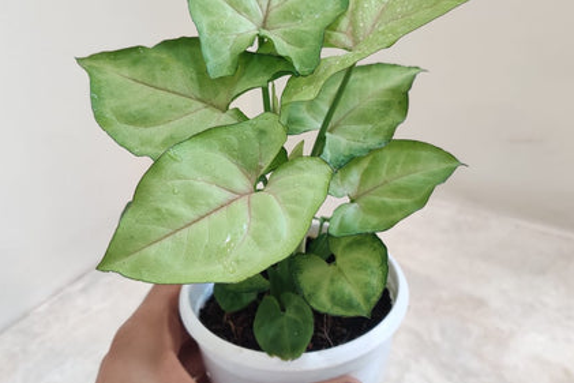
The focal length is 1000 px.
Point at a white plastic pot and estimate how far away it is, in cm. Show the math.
Pixel: (299, 372)
Edge pixels: (206, 364), (386, 359)
Size in the image = sqrt((386 - 206)^2 + (364 - 359)^2) = 180 px
True size ≈ 8.1 cm
Distance from the camera = focal length * true size / size in the image = 1000 * 8.1 / 180 = 45.0 cm
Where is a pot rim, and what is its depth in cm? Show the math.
Pixel: (307, 359)
Edge pixels: (195, 340), (400, 323)
Size in the image = sqrt((400 - 195)^2 + (340 - 323)^2) = 206 px
True size ≈ 9.1 cm
Distance from the camera = focal length * true size / size in the image = 1000 * 9.1 / 206 = 44.2 cm
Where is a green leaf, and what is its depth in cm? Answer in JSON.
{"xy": [408, 3], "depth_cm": 39.7}
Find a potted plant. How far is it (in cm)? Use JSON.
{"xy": [287, 157], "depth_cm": 42.9}
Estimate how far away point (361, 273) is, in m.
0.431
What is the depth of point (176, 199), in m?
0.357
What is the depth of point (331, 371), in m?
0.446
